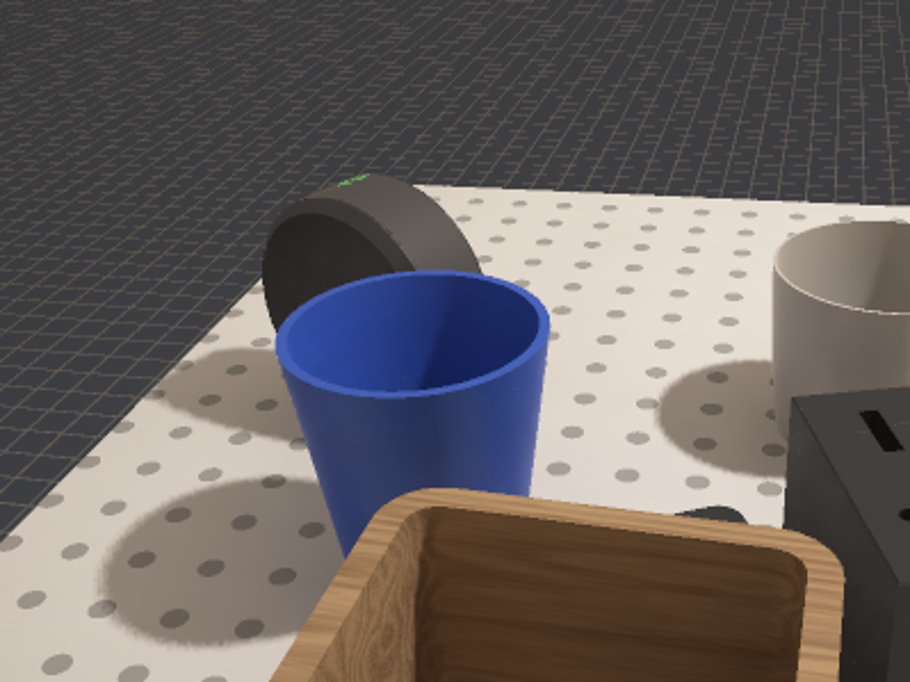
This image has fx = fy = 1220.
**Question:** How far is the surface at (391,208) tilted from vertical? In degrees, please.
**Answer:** About 68 deg.

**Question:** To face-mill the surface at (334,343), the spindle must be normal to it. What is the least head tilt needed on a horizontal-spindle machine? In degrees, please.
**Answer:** About 9 deg.

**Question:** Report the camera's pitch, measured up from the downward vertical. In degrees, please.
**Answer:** About 62 deg.

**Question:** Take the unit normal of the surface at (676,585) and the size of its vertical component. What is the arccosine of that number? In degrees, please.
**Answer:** About 90 deg.

